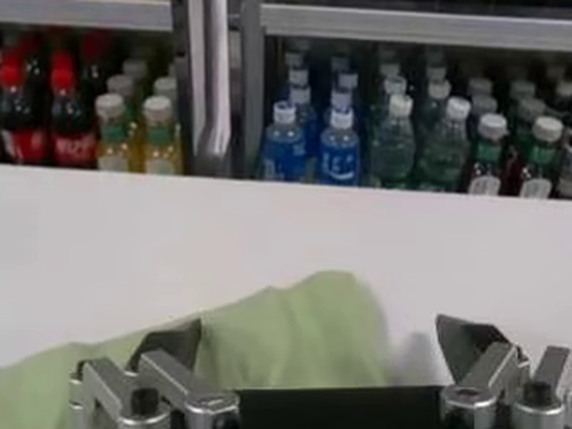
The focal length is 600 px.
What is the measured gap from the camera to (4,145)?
2.942 feet

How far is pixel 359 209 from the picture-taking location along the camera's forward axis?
286 millimetres

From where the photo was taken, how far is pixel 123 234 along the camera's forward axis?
0.27m

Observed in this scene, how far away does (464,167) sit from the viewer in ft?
2.89

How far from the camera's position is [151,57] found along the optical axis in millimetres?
996

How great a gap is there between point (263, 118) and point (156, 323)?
2.168 ft

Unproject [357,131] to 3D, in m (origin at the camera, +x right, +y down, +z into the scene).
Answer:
(0.107, -0.124, 0.891)

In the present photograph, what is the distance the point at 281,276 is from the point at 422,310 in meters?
0.06

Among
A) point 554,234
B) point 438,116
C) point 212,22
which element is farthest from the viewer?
point 438,116

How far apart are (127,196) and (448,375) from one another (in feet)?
0.55

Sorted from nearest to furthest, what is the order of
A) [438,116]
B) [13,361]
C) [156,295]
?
[13,361] → [156,295] → [438,116]

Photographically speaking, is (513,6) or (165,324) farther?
(513,6)

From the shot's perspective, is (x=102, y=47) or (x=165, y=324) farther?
(x=102, y=47)

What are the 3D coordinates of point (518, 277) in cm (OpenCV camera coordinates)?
(9.8, 2.7, 25.0)

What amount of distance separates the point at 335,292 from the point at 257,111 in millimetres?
628

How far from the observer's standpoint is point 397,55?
38.53 inches

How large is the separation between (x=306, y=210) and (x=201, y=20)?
46.0cm

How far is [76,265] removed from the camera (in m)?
0.25

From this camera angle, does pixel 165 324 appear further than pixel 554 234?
No

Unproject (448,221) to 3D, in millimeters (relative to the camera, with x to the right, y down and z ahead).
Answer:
(77, 3, 280)

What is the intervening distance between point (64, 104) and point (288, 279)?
2.336 feet

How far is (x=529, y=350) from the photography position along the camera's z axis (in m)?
0.22

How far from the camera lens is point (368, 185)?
3.001 ft
